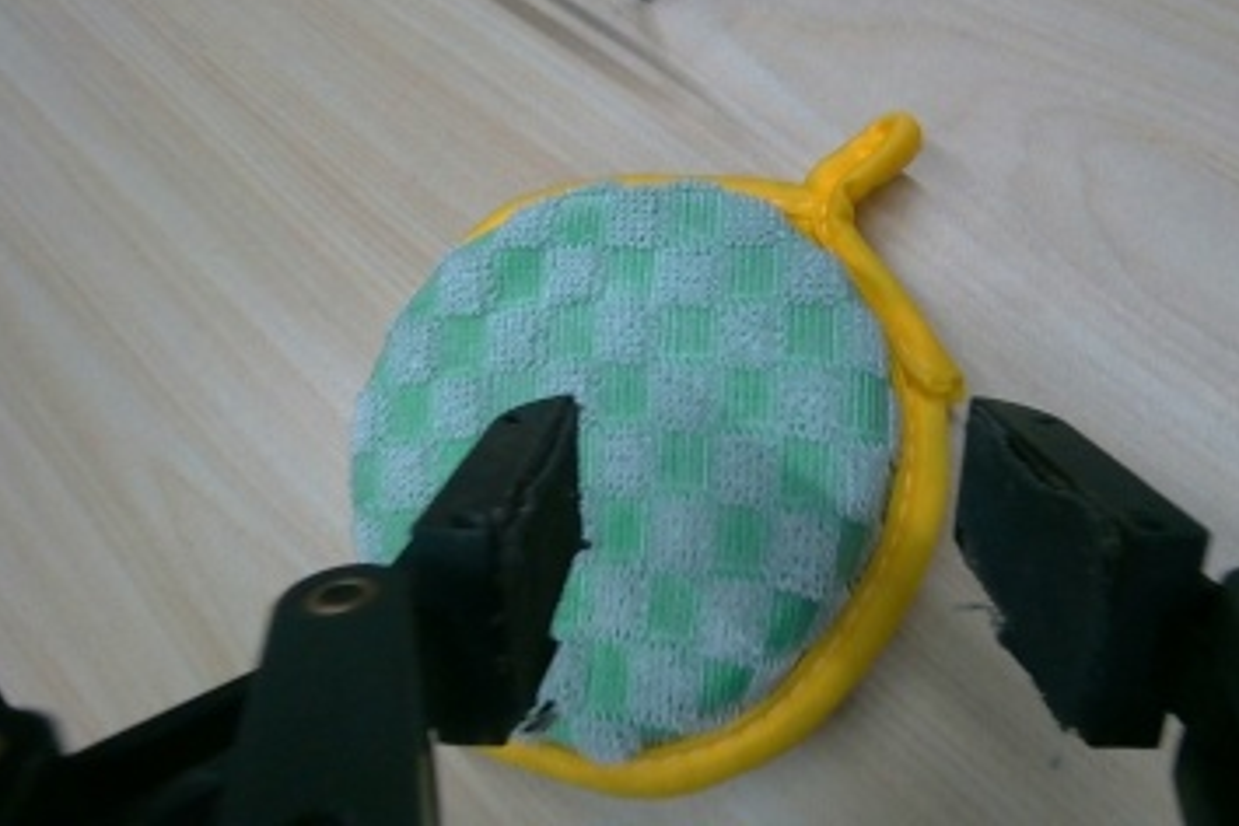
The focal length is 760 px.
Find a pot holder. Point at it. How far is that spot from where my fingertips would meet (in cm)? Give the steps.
Where the fingertips would meet: at (765, 464), depth ≈ 11.2 cm
Pot holder: at (687, 299), depth ≈ 13.7 cm
Forward = object depth - fingertip depth = 13.7 - 11.2 = 2.5 cm
Right of the fingertips ≈ -1.2 cm
Down from the fingertips ≈ -2.8 cm
Straight-line distance = sqrt(forward^2 + right^2 + down^2) = sqrt(2.5^2 + (-1.2)^2 + (-2.8)^2) = 3.9 cm
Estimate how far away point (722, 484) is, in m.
0.128
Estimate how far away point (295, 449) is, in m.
0.183
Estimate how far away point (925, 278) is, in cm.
15.9
